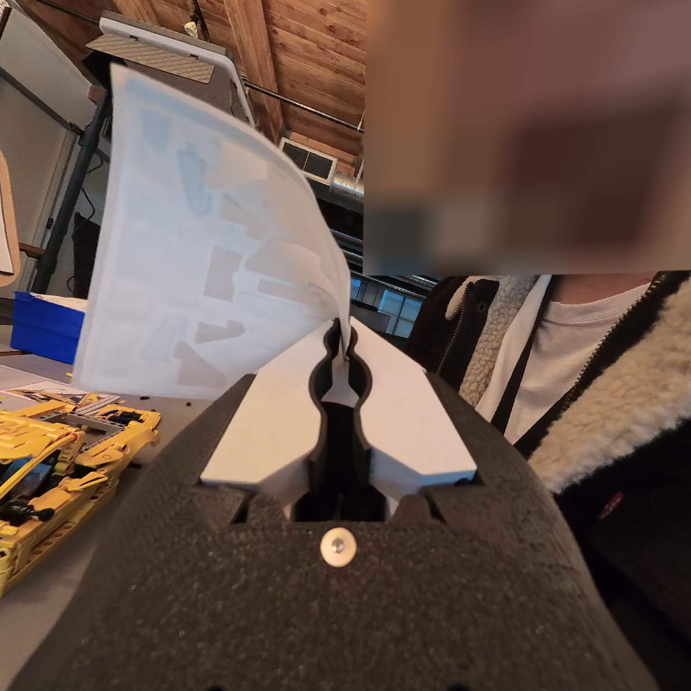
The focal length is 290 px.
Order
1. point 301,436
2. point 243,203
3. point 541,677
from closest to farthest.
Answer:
1. point 541,677
2. point 301,436
3. point 243,203

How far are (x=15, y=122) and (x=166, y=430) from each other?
5.117 m

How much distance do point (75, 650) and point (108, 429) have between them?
1.100ft

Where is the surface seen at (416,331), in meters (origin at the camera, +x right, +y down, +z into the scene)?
(0.098, -0.019, 0.397)

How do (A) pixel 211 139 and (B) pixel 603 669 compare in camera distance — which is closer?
(B) pixel 603 669

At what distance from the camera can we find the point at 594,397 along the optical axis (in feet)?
0.478

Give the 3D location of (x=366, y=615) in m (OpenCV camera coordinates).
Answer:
(0.003, 0.039, 0.042)

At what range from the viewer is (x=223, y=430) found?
7.5 cm

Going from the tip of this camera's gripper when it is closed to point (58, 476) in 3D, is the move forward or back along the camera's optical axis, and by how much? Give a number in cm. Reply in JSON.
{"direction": "forward", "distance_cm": 7.2}

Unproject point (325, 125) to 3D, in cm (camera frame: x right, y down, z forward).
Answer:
(-25.4, -280.6, 369.0)

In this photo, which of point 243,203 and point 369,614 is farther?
point 243,203

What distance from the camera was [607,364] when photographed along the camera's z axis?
0.153m

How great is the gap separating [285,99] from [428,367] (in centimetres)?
339.4

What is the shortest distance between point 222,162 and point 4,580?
10.12 inches

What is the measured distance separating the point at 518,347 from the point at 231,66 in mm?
789

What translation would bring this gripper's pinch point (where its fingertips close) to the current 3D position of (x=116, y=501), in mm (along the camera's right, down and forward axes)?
(-206, 155, 108)

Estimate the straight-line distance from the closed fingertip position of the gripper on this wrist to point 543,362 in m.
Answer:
0.179

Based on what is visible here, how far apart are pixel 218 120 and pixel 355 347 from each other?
0.087 meters

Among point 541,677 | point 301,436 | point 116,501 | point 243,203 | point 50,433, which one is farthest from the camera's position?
point 116,501

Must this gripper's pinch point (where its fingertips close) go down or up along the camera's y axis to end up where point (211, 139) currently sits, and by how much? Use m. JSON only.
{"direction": "up", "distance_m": 0.052}

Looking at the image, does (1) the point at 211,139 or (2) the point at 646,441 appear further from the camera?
(2) the point at 646,441

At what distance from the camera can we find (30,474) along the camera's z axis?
0.213m

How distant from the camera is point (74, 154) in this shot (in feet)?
12.735

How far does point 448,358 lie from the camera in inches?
11.18

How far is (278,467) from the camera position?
6.6cm

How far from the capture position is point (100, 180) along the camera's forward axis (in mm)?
4647

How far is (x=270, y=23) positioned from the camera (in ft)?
8.774
